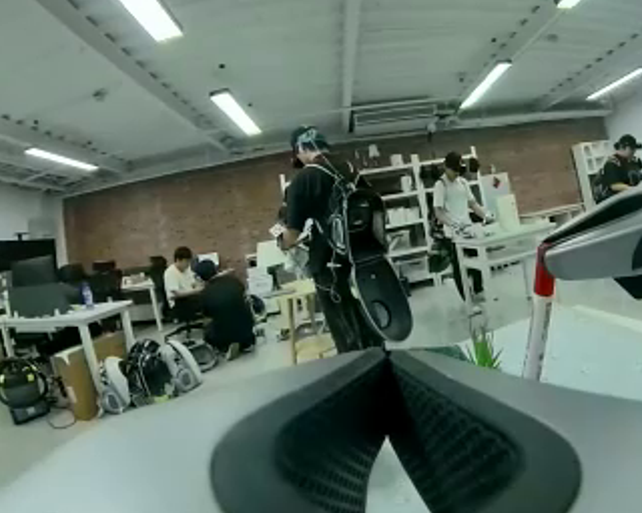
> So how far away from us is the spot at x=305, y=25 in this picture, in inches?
83.2in
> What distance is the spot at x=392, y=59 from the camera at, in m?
2.757m
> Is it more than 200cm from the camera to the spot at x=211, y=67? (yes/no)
Yes
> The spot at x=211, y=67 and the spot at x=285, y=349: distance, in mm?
2812mm
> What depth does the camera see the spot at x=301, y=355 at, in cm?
218.3cm
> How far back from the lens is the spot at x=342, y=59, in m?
2.697m
